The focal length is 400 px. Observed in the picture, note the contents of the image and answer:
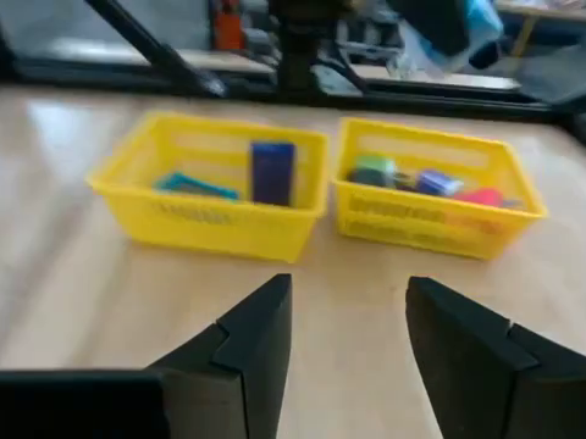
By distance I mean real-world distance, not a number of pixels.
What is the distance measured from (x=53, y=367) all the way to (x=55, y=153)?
23.4 centimetres

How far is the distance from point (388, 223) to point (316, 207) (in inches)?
2.73

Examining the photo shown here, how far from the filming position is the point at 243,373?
0.192ft

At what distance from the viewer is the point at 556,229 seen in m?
0.34

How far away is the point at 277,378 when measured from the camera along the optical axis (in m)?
0.08

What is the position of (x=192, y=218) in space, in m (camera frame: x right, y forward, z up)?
(-0.066, 0.265, 0.000)

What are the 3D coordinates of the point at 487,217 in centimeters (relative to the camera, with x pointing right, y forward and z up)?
(13.6, 26.9, 0.1)

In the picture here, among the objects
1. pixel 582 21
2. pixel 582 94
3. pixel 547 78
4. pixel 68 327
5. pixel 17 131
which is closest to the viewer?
pixel 68 327

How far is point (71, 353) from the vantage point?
0.22 m

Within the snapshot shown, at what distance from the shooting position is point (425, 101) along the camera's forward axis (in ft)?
1.65

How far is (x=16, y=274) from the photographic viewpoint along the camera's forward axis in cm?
26.3

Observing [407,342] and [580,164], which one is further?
[580,164]

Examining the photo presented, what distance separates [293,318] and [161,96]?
1.173 feet

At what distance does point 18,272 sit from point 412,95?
470mm

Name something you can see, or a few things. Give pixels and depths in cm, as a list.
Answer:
- dark blue block (272, 172): 29.4 cm

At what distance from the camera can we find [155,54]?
1.541 ft

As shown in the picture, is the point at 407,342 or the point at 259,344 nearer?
the point at 259,344

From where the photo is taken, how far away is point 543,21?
2.16 meters
